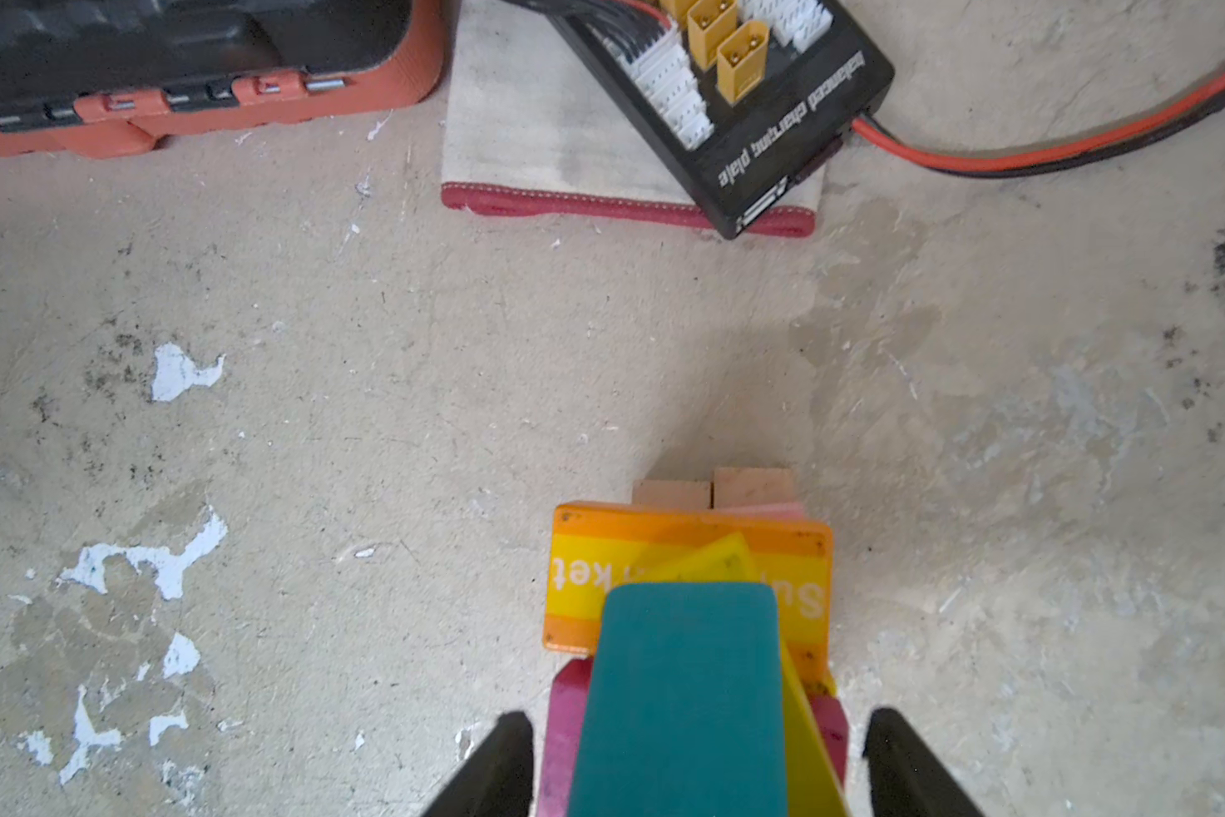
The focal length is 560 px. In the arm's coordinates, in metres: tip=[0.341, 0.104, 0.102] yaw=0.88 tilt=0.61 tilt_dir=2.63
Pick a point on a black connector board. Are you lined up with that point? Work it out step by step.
Black connector board: at (772, 139)
Where the gripper would land, going straight down: (723, 628)
Error right in the image ~ 0.019 m
Error up in the image ~ 0.140 m
Image right, in the arm's axes = (cos(yaw), sin(yaw)) = (cos(0.88), sin(0.88)) = (0.637, 0.771)
Image up, in the arm's axes = (-sin(yaw), cos(yaw)) = (-0.771, 0.637)
Move = error right * image right + error up * image up = 0.019 * (0.637, 0.771) + 0.140 * (-0.771, 0.637) = (-0.096, 0.104) m
Goal = tip + move = (0.341, 0.104) + (-0.096, 0.104) = (0.245, 0.208) m
Distance to move = sqrt((-0.096)**2 + 0.104**2) = 0.142 m
Lined up (within 0.02 m)? 0.142 >= 0.02, so no
